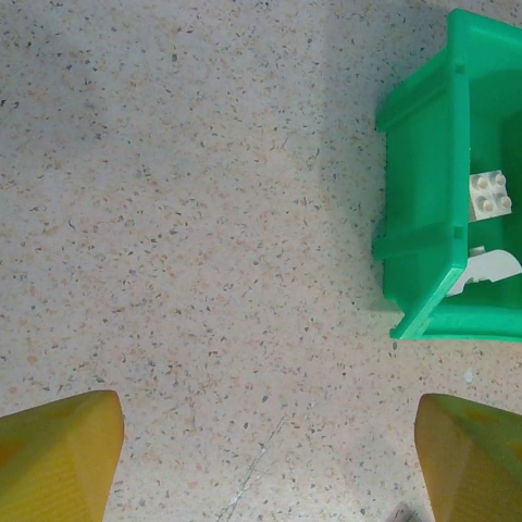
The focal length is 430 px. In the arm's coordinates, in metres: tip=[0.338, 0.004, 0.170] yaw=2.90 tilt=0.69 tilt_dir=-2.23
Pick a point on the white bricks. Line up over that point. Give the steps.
White bricks: pixel (489, 196)
Spot straight below the gripper: (182, 359)
Error right in the image ≈ 0.203 m
Error up in the image ≈ 0.108 m
Image right, in the arm's axes = (cos(yaw), sin(yaw)) = (cos(2.90), sin(2.90)) = (-0.971, 0.239)
Image up, in the arm's axes = (-sin(yaw), cos(yaw)) = (-0.239, -0.971)
Move = error right × image right + error up × image up = 0.203 × (-0.971, 0.239) + 0.108 × (-0.239, -0.971) = (-0.223, -0.056) m
Goal = tip + move = (0.338, 0.004) + (-0.223, -0.056) = (0.115, -0.052) m
Length of the move = √((-0.223)² + (-0.056)²) = 0.230 m
Lined up to begin with (within 0.02 m)? 0.230 ≥ 0.02, so no
